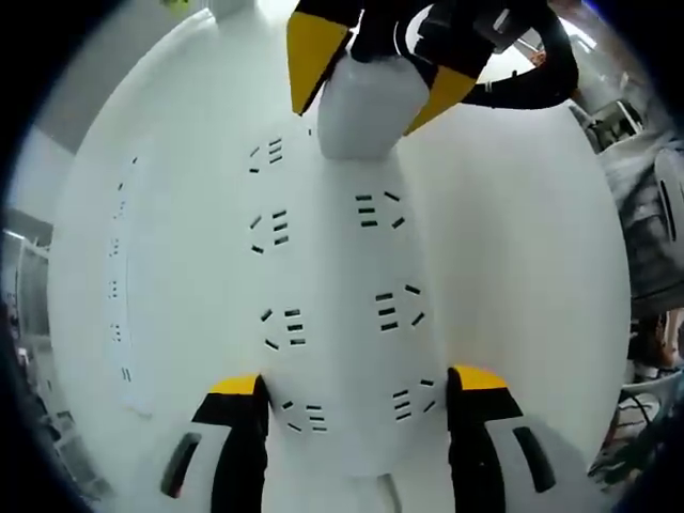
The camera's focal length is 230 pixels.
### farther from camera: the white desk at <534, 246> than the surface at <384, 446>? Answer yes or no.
Yes.

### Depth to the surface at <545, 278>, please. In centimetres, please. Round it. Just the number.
13

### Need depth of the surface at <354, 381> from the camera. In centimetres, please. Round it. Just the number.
9

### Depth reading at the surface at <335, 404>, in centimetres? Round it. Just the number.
8

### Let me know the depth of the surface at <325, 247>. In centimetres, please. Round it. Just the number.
9

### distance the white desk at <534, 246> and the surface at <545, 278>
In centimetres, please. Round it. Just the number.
3

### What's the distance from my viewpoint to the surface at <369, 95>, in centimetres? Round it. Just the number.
6

